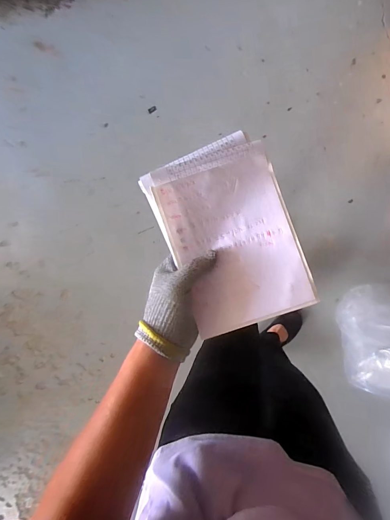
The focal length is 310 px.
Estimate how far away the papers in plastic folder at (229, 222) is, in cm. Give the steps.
Opposite edges: (197, 149), (266, 320)
Actual size: about 21.1 cm
Size in the image = sqrt((266 - 197)^2 + (320 - 149)^2) = 184 px
Distance from the camera = focal length * actual size / size in the image = 310 * 21.1 / 184 = 35.5 cm
